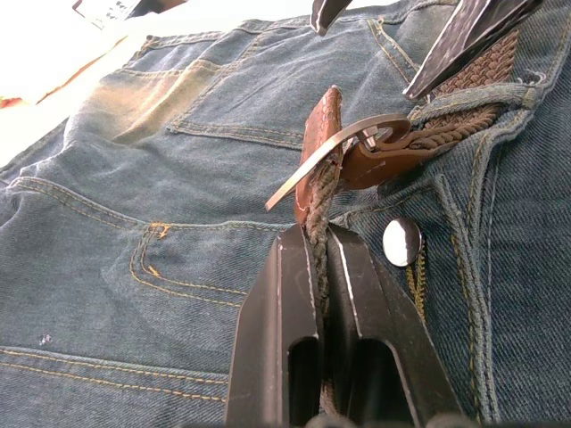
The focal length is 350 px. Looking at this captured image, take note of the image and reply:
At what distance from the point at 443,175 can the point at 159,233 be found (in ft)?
0.47

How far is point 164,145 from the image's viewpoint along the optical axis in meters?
0.26

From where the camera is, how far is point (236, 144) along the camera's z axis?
227mm

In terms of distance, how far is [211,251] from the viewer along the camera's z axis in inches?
6.57

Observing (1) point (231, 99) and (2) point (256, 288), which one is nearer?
(2) point (256, 288)

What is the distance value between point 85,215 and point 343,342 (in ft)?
0.67

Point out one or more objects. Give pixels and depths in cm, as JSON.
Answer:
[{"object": "braided belt", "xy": [483, 71], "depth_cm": 15.0}, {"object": "metal button", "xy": [401, 240], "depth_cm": 11.3}, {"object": "buckle", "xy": [332, 144], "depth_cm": 8.8}]

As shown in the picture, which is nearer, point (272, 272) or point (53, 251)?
point (272, 272)

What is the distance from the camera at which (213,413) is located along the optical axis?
0.402 feet

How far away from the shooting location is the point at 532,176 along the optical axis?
0.12 m

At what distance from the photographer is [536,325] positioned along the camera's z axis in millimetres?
99

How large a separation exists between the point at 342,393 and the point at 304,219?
0.04m

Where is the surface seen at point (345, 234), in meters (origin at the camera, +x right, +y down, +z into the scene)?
(0.014, 0.005, 0.081)

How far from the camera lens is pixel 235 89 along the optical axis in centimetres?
28.5

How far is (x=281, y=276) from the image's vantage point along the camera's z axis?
0.07 meters

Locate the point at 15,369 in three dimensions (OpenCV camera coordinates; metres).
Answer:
(-0.126, 0.073, 0.164)

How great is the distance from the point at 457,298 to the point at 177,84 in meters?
0.30

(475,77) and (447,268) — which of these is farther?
(475,77)
